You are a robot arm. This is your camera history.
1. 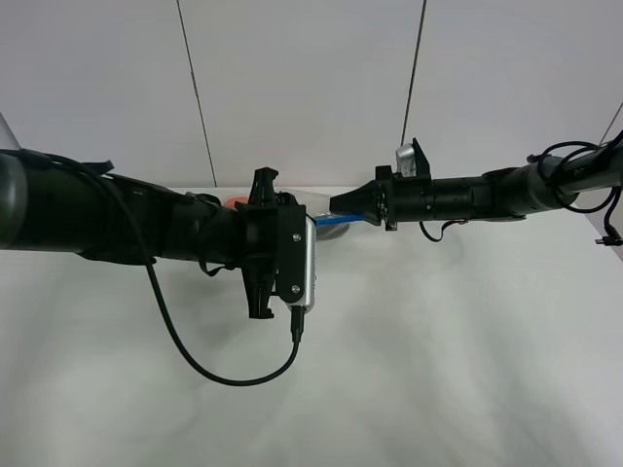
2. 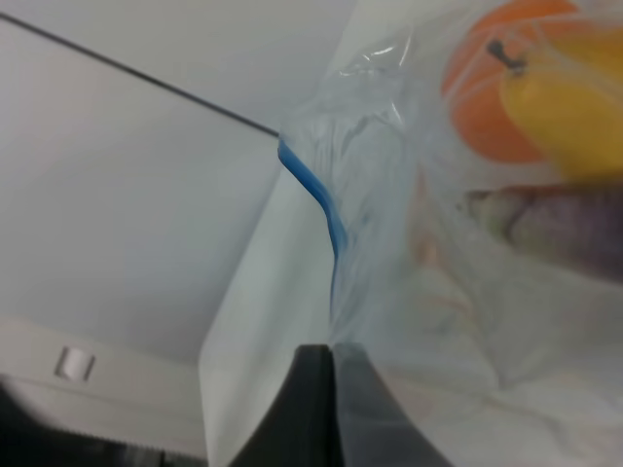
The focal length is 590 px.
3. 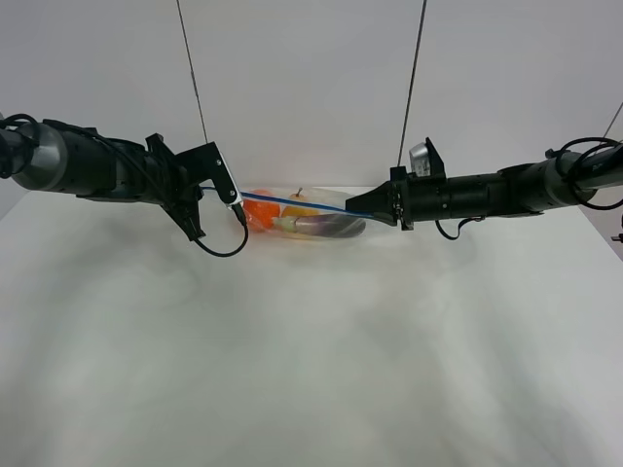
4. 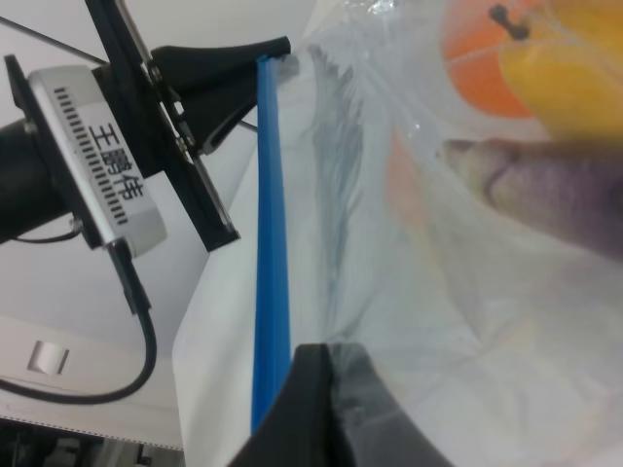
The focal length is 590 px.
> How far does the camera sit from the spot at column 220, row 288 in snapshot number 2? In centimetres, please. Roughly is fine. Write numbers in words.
Eighty-two centimetres
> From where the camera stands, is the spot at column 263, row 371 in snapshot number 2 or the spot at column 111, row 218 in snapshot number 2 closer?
The spot at column 263, row 371 in snapshot number 2
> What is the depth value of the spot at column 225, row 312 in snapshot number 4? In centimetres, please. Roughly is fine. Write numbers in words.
Sixty-three centimetres
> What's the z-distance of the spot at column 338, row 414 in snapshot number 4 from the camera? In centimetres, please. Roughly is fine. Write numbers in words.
Nine centimetres
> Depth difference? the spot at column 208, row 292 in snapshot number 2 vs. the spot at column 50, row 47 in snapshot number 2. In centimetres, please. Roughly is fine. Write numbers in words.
Eighteen centimetres
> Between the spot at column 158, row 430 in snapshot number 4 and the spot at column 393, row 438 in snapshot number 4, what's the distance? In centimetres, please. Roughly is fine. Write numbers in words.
One hundred fifty-eight centimetres
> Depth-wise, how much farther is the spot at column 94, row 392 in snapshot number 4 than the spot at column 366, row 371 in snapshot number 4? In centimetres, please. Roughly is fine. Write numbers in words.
One hundred thirty centimetres
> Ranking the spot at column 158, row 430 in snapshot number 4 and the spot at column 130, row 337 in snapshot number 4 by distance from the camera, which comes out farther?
The spot at column 158, row 430 in snapshot number 4
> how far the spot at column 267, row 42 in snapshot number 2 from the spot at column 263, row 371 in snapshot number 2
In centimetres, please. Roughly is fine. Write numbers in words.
Thirty-seven centimetres
